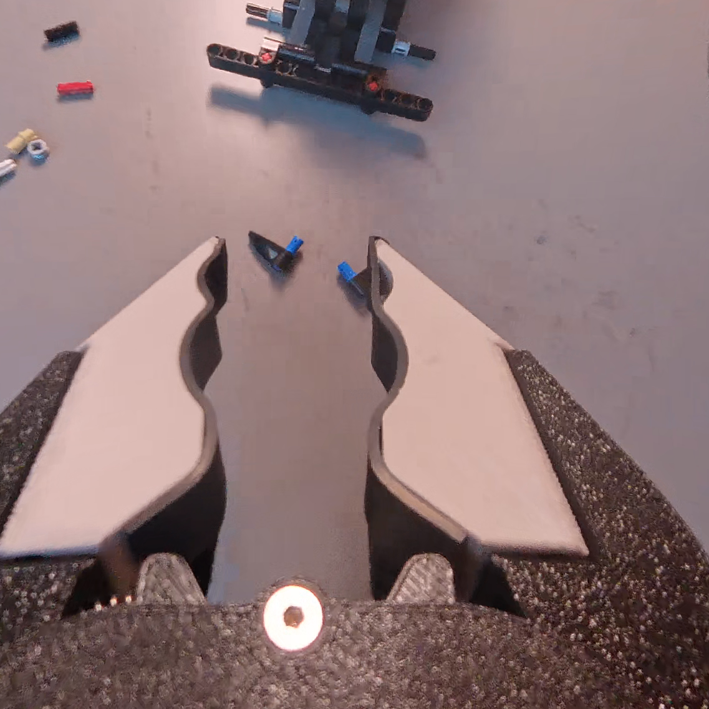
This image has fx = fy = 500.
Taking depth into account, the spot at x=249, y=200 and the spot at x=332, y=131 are 2 inches apart.
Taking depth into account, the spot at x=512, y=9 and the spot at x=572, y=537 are 11 inches apart.
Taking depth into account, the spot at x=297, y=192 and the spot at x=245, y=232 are 1 inch apart.
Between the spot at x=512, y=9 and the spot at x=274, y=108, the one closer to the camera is the spot at x=274, y=108.
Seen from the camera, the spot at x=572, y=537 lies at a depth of 3 inches.
